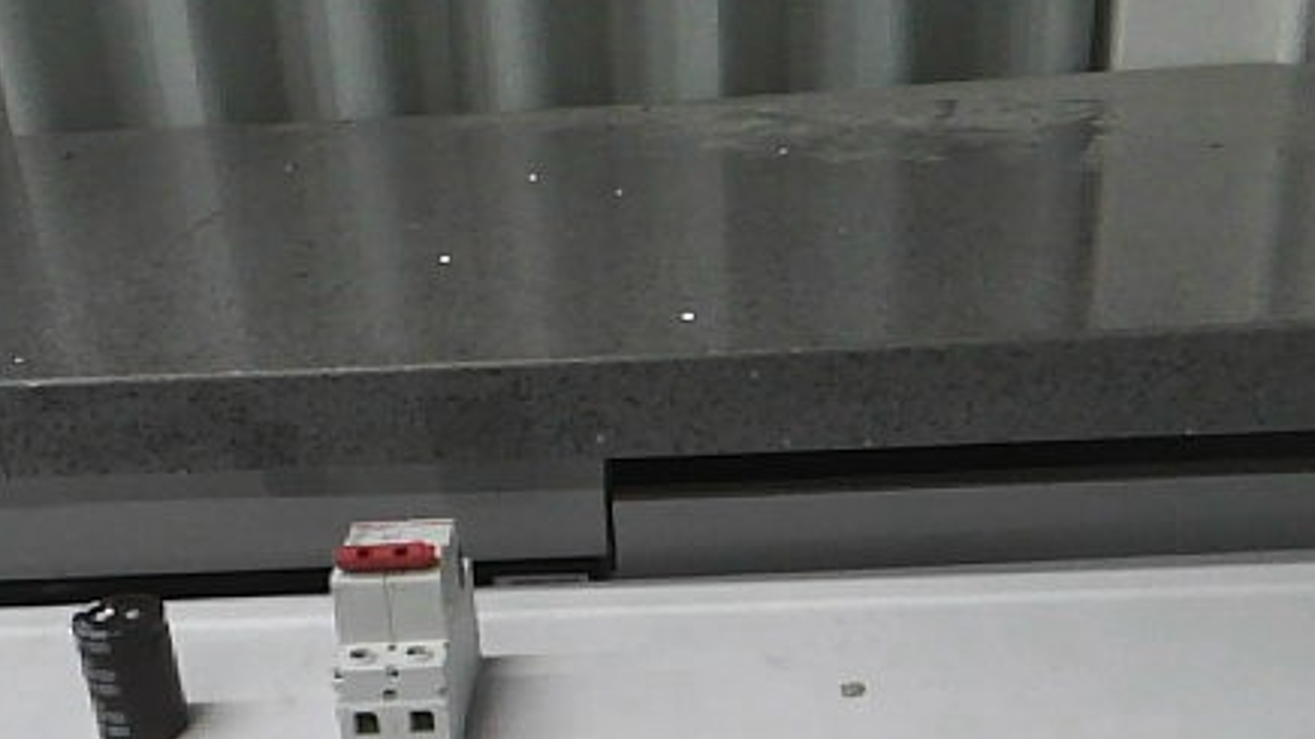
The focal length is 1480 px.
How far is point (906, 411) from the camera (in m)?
0.54
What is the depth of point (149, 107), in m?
1.07
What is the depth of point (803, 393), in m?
0.54
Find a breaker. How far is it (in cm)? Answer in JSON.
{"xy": [399, 586], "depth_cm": 46.0}
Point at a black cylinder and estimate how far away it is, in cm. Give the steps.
Location: (125, 640)
Edge pixels: (89, 683), (174, 662)
Size in pixels = √((174 − 89)² + (683 − 662)²) = 88 px
Physical size ≈ 2.7 cm
Depth = focal length × physical size ÷ size in pixels = 1480 × 2.7 ÷ 88 = 45.4 cm
